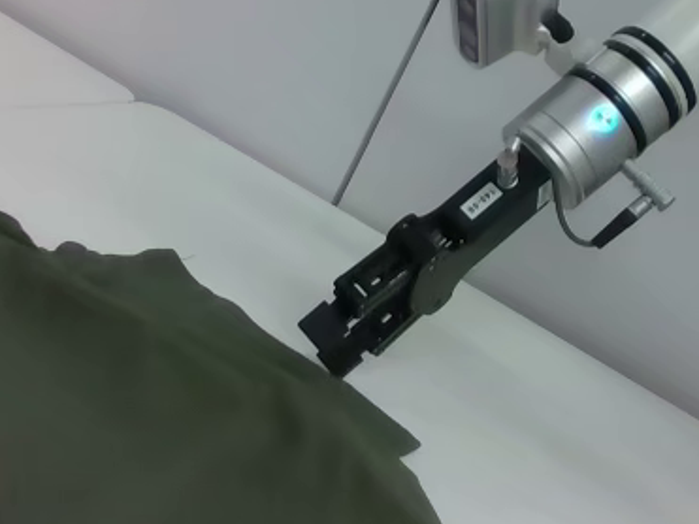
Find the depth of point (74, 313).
52.2 centimeters
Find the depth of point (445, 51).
86.9 centimeters
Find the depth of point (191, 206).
75.2 centimeters
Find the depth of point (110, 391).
48.3 centimeters
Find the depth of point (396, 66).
88.4 centimeters
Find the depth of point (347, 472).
49.6 centimeters
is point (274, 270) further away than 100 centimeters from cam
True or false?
False
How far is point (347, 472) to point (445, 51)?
45.5 centimeters
